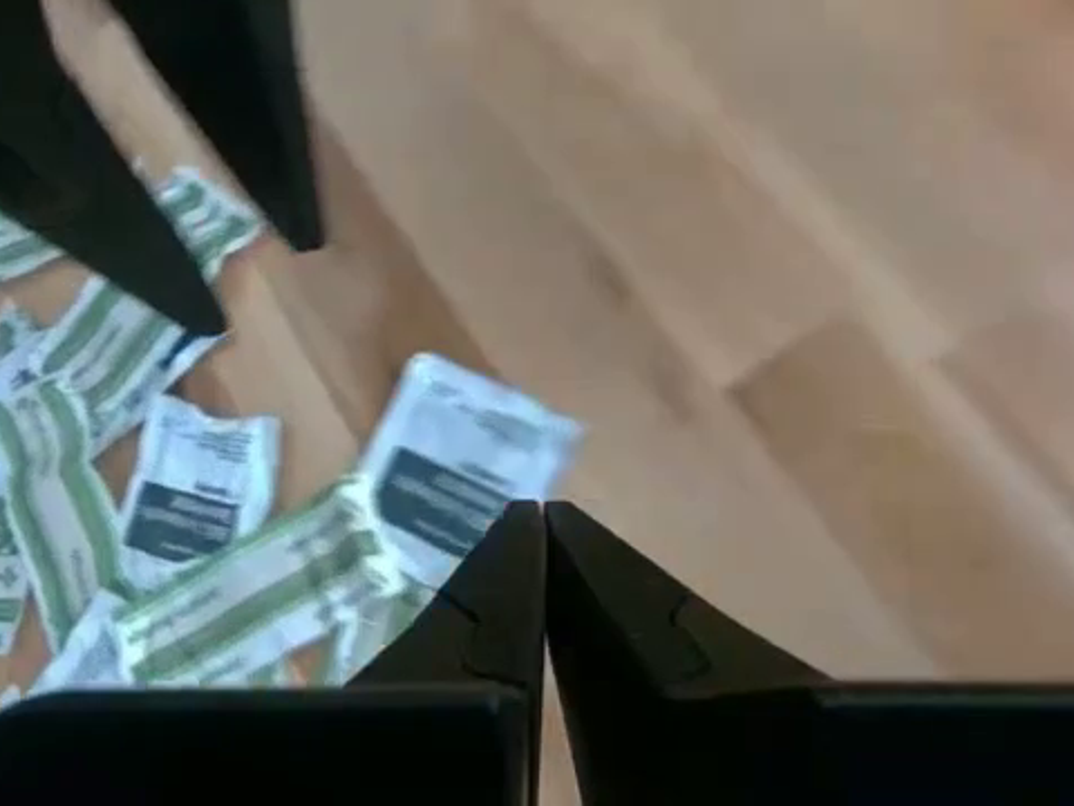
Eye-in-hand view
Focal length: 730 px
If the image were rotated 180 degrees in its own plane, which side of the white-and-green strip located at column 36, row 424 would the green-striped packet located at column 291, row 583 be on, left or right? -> Left
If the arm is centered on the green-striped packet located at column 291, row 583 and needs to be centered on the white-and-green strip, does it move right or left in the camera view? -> Left
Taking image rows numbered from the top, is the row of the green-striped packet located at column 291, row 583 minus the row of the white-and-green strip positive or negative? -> Positive
